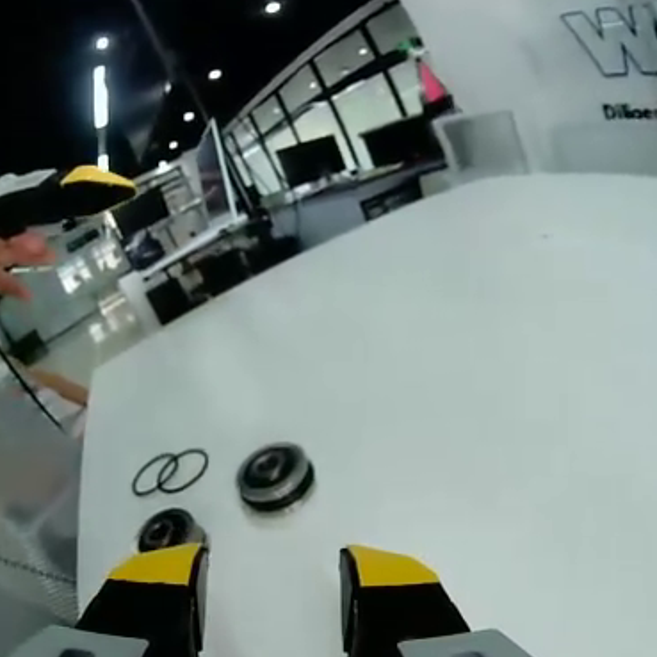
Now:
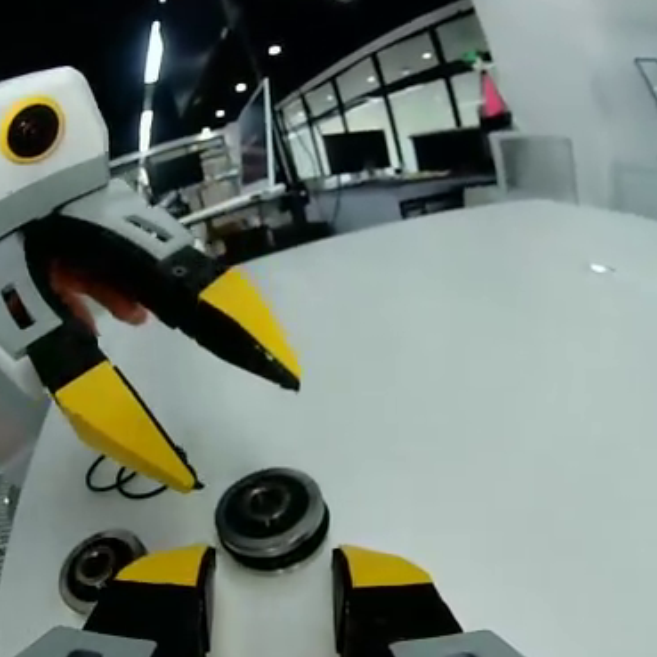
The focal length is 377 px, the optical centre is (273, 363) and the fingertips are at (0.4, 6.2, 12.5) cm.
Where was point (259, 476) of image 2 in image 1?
[262, 448]
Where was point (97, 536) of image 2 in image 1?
[154, 516]
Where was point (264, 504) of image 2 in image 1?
[268, 464]
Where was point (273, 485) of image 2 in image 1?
[272, 451]
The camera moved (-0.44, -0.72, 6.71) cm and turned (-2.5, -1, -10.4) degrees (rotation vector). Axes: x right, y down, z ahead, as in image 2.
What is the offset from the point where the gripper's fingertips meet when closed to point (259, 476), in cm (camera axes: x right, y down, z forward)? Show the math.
Same point in image 1: (262, 448)
Lens distortion: small
Corrected for the turn = (262, 448) rotated by (2.5, 1, 10.4) degrees = (255, 428)
Disparity in y = 428 − 476 = -48 px
Pixels from centre = 428 − 363 = 65 px
Depth = (focal length × move down − pixels from centre × move ahead) ÷ disparity = (377 × (-0.72) − 65 × 6.71) ÷ (-48) = (-271.44 − 436.15) ÷ (-48) = -707.59 ÷ (-48) = 14.7 cm
Right of the camera ≈ -0.6 cm
Down from the camera ≈ 4.6 cm
Offset = (right, down, depth) − fingertips = (-0.6, 4.6, 14.7) − (0.4, 6.2, 12.5) = (-1.0, -1.6, 2.2) cm
If I closed now, would that point be between the fingertips? no
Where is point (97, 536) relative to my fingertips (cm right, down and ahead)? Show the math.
Same point in image 1: (154, 516)
Lens distortion: too large to triangulate
Depth by eye ≈ 13.1 cm
Right of the camera ≈ -7.3 cm
Down from the camera ≈ 7.1 cm
Offset = (right, down, depth) − fingertips = (-7.3, 7.1, 13.1) − (0.4, 6.2, 12.5) = (-7.7, 0.9, 0.6) cm
If I closed now, would that point be between the fingertips? no
